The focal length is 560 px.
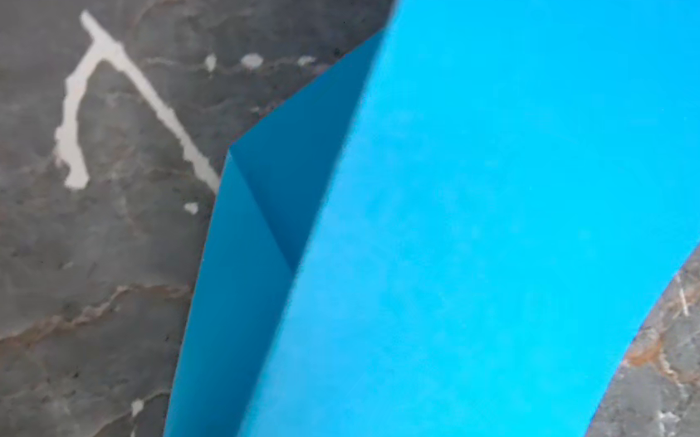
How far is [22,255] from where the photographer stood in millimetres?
80

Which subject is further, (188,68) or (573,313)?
(573,313)

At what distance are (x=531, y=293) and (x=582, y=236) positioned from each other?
0.047 feet

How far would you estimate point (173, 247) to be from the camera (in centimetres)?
9.3

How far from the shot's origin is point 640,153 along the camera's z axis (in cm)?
12.5

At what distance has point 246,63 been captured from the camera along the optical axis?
0.10 meters

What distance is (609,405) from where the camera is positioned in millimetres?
148

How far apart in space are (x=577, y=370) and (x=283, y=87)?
0.08 metres

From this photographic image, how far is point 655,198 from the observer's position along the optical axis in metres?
0.13

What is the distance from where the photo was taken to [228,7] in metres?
0.09

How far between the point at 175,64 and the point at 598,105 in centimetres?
7.1

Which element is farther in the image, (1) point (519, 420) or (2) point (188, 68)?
(1) point (519, 420)

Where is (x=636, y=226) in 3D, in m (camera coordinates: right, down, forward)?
(0.053, 0.003, 0.133)

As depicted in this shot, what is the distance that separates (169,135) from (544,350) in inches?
3.29

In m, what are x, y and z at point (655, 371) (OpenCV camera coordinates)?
(0.067, 0.034, 0.153)

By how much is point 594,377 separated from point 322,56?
0.09m

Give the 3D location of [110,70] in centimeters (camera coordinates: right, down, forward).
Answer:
(-3.8, -2.3, 8.6)

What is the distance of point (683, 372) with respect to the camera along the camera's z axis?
15.7 centimetres

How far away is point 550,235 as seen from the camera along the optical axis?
116 millimetres
